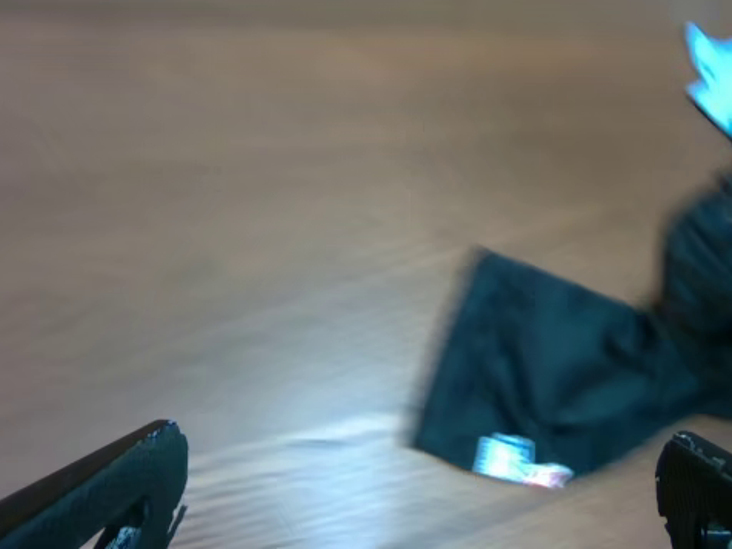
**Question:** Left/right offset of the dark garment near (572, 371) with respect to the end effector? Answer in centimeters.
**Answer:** 10.5 right

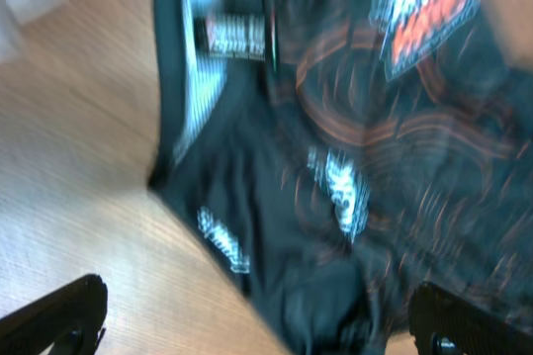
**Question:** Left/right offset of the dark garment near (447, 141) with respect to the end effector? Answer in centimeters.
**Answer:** 17.0 right

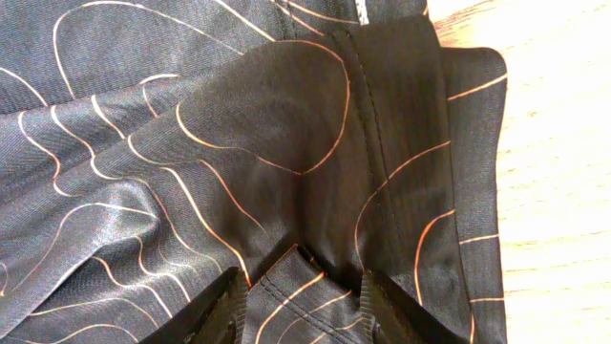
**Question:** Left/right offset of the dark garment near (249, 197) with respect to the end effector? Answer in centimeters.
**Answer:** 1.7 left

